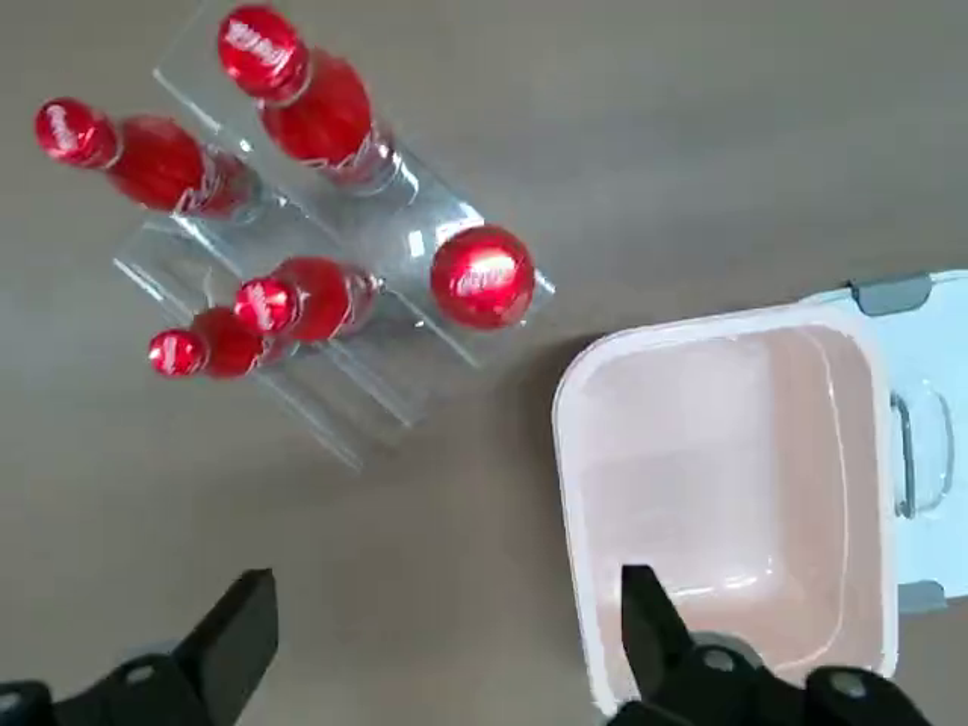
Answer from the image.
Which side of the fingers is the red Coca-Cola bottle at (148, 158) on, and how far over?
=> 16.9 centimeters left
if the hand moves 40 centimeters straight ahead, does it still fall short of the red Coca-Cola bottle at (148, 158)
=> no
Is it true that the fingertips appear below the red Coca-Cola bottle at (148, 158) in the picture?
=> yes
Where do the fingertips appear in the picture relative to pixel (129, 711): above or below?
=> above
